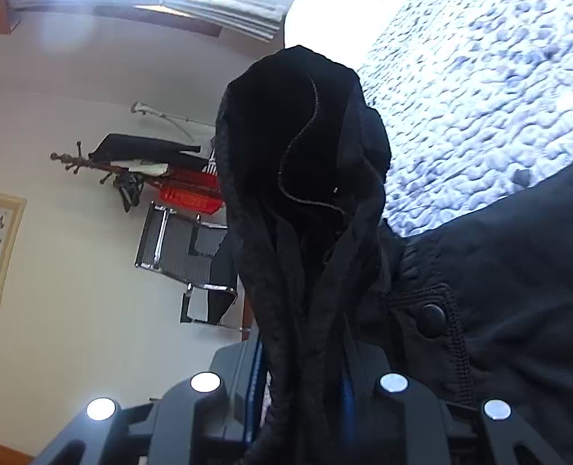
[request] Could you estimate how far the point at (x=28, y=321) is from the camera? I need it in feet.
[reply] about 6.1 ft
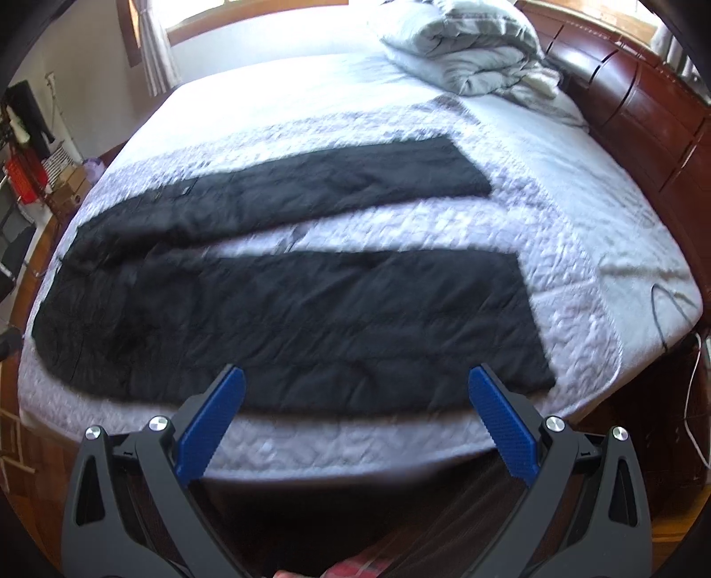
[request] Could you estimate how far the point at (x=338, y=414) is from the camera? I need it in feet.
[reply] about 0.9 ft
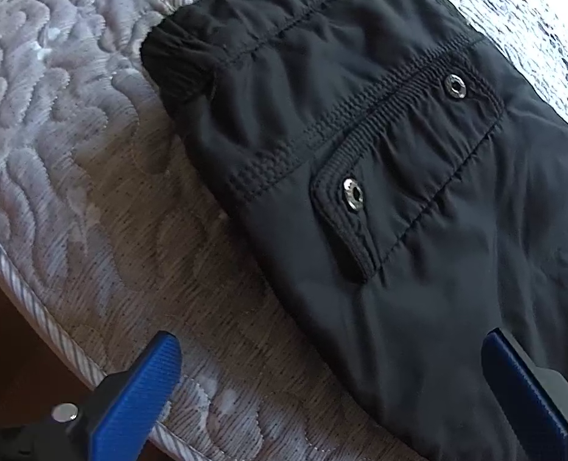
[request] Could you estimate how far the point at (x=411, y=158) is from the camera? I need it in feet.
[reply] about 0.5 ft
